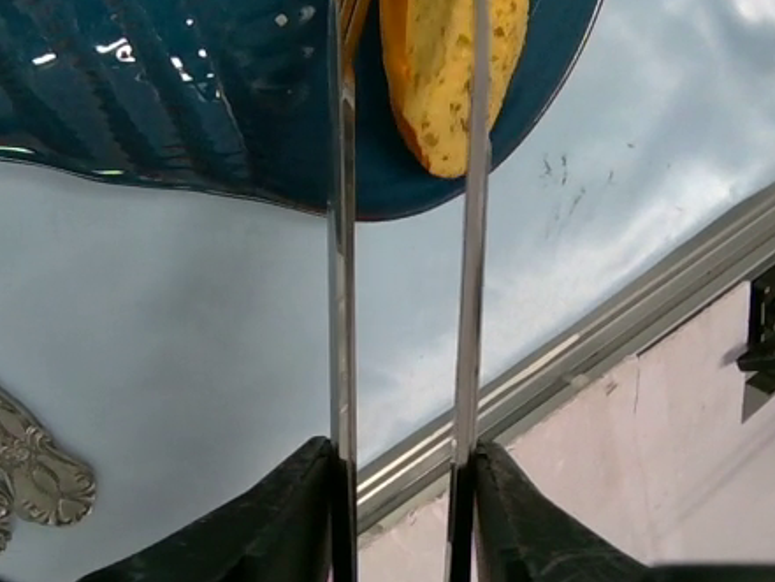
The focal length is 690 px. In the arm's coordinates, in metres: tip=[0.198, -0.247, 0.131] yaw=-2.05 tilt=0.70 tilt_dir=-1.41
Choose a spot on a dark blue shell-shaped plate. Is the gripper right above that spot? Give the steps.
Dark blue shell-shaped plate: pixel (144, 67)
Going straight down, the gripper lands at: (225, 294)
Error right in the image ≈ -0.019 m
Error up in the image ≈ 0.074 m
Image right, in the arm's axes = (cos(yaw), sin(yaw)) = (cos(-2.05), sin(-2.05)) = (-0.461, -0.887)
Image up, in the arm's axes = (-sin(yaw), cos(yaw)) = (0.887, -0.461)
Move = error right · image right + error up · image up = -0.019 · (-0.461, -0.887) + 0.074 · (0.887, -0.461) = (0.074, -0.017) m
Goal = tip + move = (0.198, -0.247) + (0.074, -0.017) = (0.272, -0.264) m
Length of the move = √(0.074² + (-0.017)²) = 0.076 m
Lined up (within 0.02 m)? 0.076 ≥ 0.02, so no
